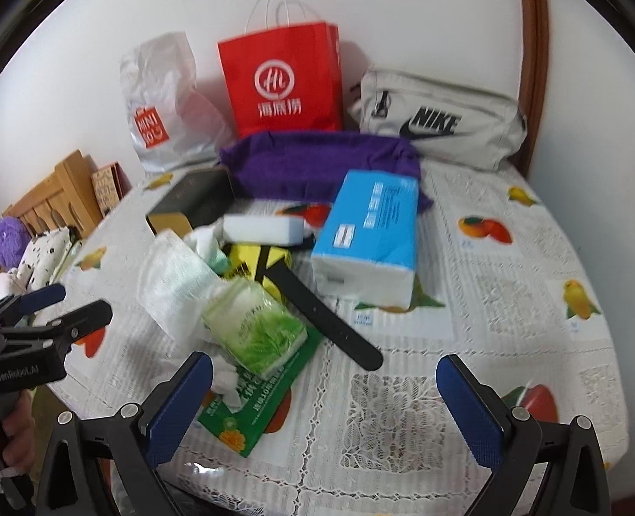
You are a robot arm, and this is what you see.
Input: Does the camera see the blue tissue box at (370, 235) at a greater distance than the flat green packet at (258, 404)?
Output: yes
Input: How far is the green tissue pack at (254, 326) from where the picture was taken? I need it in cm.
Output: approx. 19.8 cm
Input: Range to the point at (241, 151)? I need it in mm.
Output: approx. 500 mm
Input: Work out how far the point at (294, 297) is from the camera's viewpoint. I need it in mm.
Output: approx. 236 mm
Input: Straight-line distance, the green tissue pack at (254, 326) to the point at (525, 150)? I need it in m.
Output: approx. 0.764 m
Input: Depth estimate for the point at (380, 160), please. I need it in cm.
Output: approx. 44.9 cm
